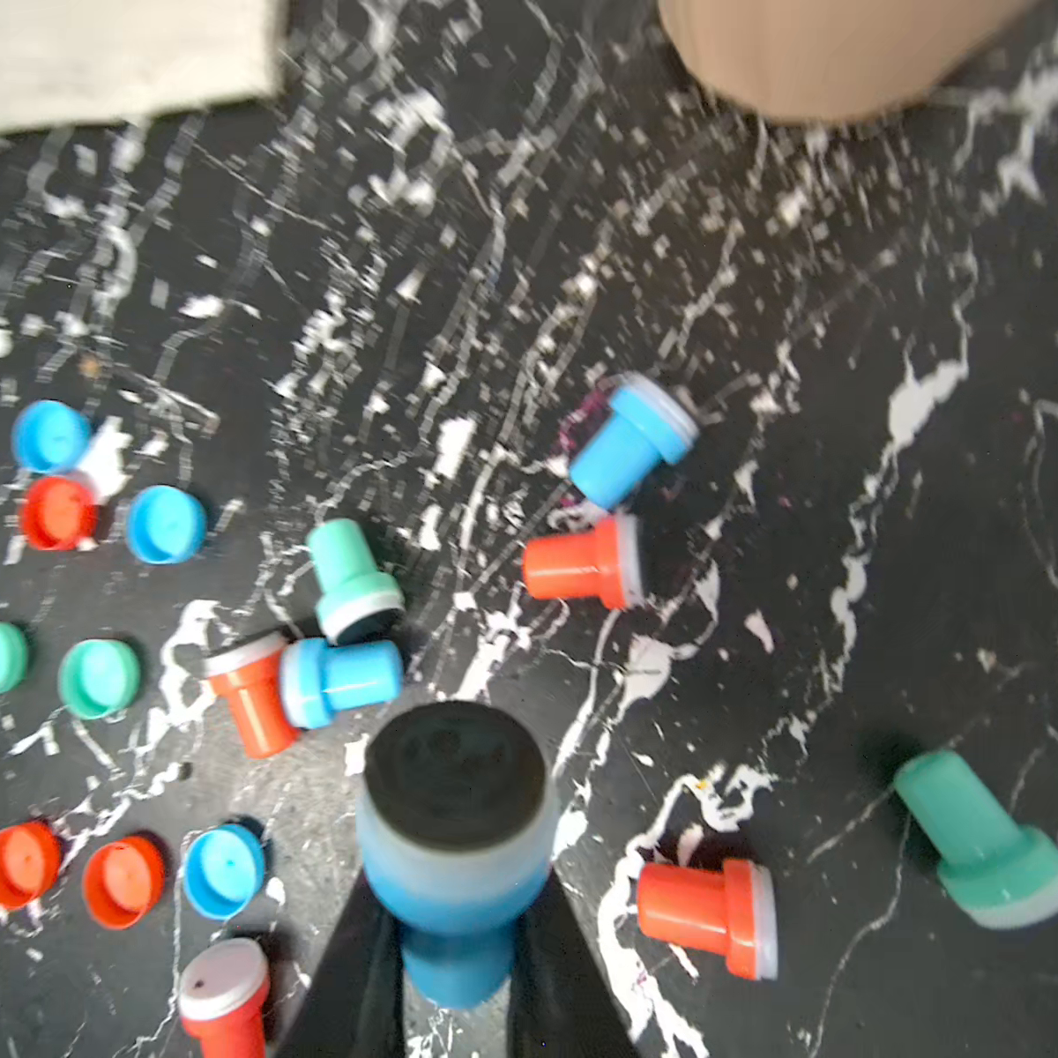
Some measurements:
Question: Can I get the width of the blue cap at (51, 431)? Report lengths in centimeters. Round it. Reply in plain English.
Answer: 3 cm

